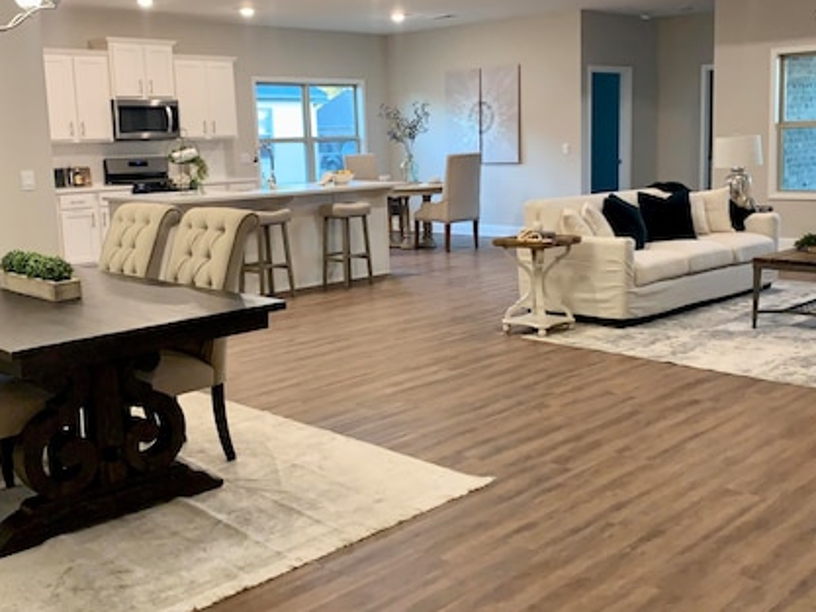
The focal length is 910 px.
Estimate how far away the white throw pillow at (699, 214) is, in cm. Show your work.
Opposite edges: (695, 192), (702, 236)
Real span ≈ 34.5 cm
Span in the image = √((702 - 695)² + (236 - 192)²) = 45 px
Distance = focal length · real span / span in the image = 910 · 34.5 / 45 = 697.7 cm
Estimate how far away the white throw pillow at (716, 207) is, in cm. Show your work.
Opposite edges: (711, 189), (718, 232)
Real span ≈ 34.1 cm
Span in the image = √((718 - 711)² + (232 - 189)²) = 44 px
Distance = focal length · real span / span in the image = 910 · 34.1 / 44 = 705.2 cm
